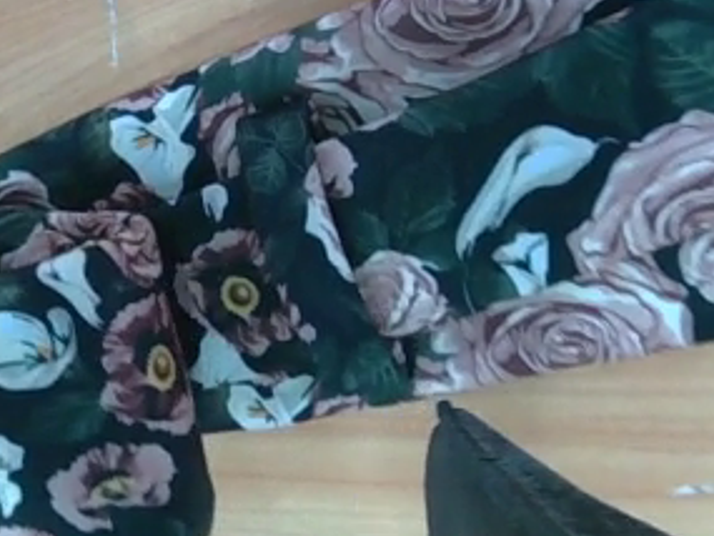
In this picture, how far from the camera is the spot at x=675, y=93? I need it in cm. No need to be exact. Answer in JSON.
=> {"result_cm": 16}
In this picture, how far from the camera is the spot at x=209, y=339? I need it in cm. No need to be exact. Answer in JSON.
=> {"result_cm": 18}
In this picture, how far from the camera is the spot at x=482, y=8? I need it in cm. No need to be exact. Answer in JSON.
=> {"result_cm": 16}
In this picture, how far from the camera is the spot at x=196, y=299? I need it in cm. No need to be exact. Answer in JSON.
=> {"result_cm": 18}
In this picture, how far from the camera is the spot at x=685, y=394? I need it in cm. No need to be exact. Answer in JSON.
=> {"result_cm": 18}
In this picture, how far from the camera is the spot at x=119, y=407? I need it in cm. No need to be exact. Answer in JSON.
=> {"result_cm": 15}
